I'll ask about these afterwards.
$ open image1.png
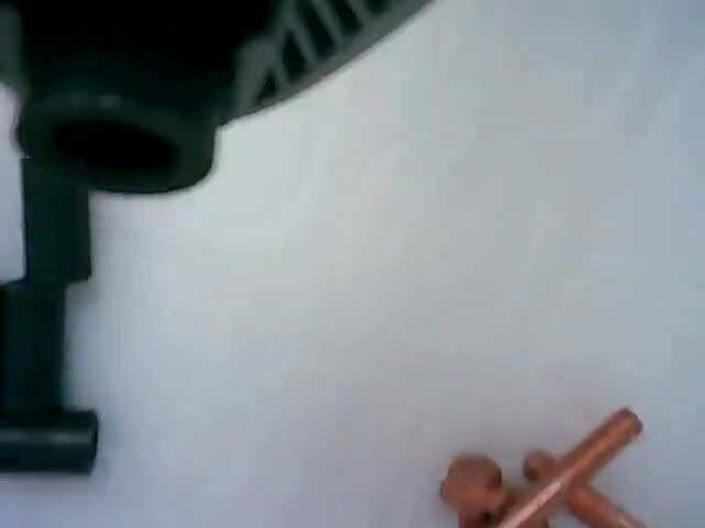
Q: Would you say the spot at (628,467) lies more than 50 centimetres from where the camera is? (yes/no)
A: no
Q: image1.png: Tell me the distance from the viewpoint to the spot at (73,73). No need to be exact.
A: 6 centimetres
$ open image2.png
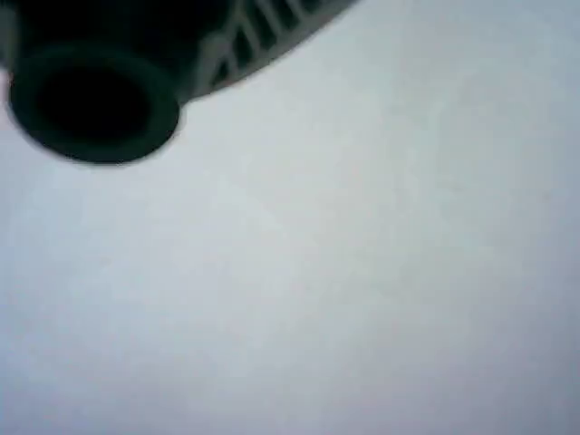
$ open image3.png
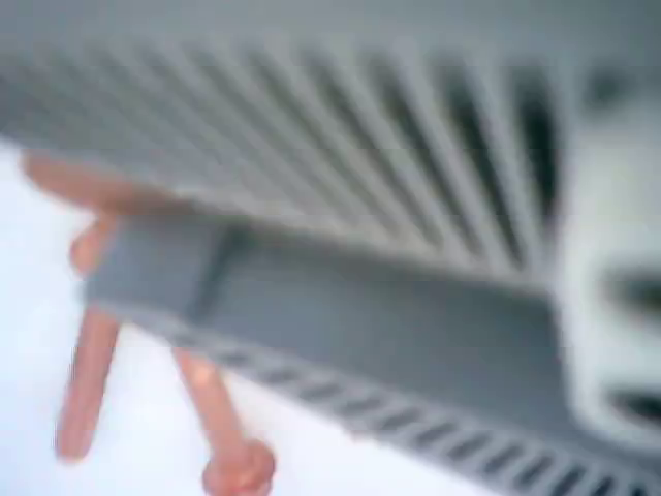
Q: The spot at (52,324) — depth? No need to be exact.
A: 25 centimetres
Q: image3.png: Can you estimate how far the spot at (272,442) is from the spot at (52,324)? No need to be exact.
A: 14 centimetres
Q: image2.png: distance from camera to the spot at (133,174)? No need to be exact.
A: 21 centimetres
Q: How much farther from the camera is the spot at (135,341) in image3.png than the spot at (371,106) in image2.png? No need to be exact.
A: 4 centimetres
